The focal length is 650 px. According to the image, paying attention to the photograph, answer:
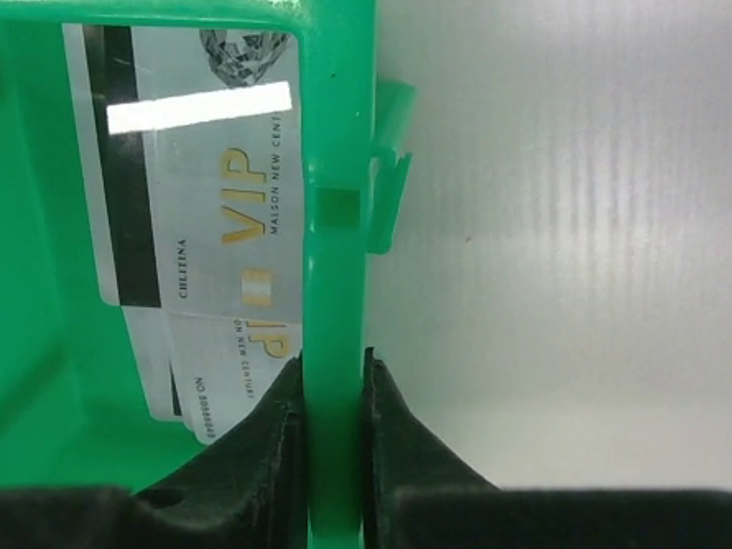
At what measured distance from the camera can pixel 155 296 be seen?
19.6 cm

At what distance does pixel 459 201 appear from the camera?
17.7 centimetres

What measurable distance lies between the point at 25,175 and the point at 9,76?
0.027 metres

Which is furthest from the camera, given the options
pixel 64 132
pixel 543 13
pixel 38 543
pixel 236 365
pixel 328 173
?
pixel 236 365

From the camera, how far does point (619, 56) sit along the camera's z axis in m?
0.156

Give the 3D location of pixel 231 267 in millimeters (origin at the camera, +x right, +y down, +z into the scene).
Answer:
(-39, -2, 187)

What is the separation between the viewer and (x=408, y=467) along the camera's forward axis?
0.277 feet

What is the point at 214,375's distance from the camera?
8.10 inches

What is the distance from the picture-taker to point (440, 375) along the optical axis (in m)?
0.203

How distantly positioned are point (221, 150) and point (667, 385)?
148mm

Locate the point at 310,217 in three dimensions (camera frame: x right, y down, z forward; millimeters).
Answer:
(-9, -9, 103)

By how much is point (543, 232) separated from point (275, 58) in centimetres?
8.4

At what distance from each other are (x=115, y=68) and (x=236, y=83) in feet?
0.106

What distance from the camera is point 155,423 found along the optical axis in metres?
0.221

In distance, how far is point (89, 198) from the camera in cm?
18.6

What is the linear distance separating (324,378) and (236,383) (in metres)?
0.100

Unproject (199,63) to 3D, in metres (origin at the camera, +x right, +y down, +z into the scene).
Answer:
(-0.042, -0.053, 0.162)

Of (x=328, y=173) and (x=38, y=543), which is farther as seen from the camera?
(x=328, y=173)

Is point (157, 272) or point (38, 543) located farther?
point (157, 272)

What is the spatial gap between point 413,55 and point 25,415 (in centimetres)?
15.6

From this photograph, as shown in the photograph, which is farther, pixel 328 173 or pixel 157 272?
pixel 157 272

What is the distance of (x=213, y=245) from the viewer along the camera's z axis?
7.27 inches

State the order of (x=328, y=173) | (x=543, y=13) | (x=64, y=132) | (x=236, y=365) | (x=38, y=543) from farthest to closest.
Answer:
(x=236, y=365), (x=64, y=132), (x=543, y=13), (x=328, y=173), (x=38, y=543)
